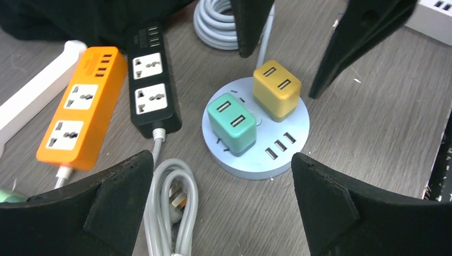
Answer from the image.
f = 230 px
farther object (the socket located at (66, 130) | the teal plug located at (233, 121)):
The socket
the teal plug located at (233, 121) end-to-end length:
5.3 centimeters
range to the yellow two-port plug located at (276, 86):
19.4 centimeters
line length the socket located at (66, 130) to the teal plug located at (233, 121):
19.2 centimeters
